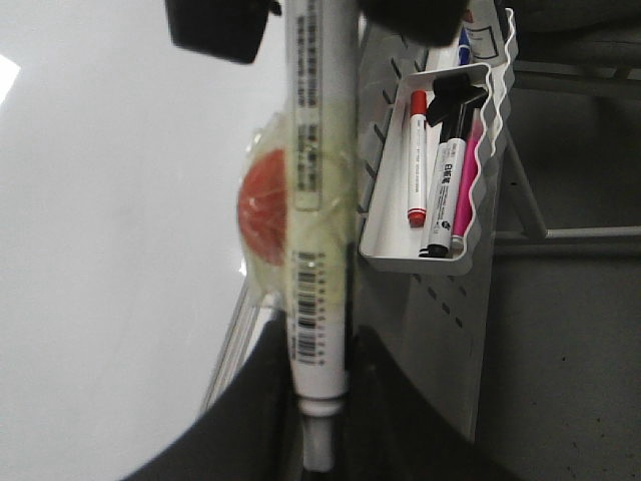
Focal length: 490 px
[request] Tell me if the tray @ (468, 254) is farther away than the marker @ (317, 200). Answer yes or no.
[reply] yes
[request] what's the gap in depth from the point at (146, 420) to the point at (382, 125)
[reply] Depth difference is 9.5 inches.
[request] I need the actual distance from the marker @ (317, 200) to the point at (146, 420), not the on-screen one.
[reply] I get 6.3 inches.
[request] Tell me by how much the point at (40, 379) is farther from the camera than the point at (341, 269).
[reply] 4.3 inches.
